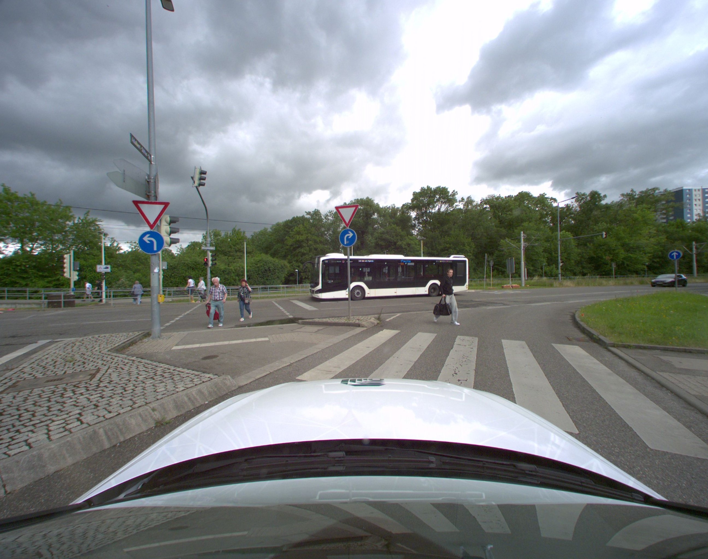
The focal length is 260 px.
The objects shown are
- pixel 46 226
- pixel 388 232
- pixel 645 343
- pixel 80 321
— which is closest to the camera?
pixel 645 343

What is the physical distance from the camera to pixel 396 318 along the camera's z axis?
372 inches

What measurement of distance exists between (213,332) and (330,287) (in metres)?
9.42

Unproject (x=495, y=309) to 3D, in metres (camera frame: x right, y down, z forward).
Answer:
(5.95, 1.38, 11.55)

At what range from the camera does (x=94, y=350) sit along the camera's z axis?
5186mm

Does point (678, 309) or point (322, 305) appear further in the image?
point (322, 305)

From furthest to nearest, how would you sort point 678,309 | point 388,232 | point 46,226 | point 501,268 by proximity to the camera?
point 501,268
point 388,232
point 46,226
point 678,309

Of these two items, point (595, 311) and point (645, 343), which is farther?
point (595, 311)

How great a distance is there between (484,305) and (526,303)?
8.61 feet

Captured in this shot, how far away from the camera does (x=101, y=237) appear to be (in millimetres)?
32059

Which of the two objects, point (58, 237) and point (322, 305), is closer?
point (322, 305)

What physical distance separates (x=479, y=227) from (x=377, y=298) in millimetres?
59047

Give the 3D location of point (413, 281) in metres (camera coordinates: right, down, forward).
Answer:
(3.90, 0.27, 19.01)

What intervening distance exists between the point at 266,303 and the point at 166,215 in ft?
30.7

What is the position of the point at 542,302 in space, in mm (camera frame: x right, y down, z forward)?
(10118, 1312, 14629)

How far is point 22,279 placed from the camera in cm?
2539

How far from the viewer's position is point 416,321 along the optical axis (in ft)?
28.6

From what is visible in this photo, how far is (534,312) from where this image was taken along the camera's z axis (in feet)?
34.5

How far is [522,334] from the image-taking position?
22.5ft

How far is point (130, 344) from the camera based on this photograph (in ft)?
19.7

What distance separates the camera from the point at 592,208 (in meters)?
72.8

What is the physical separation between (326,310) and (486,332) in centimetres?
691

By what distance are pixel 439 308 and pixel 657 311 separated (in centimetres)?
735
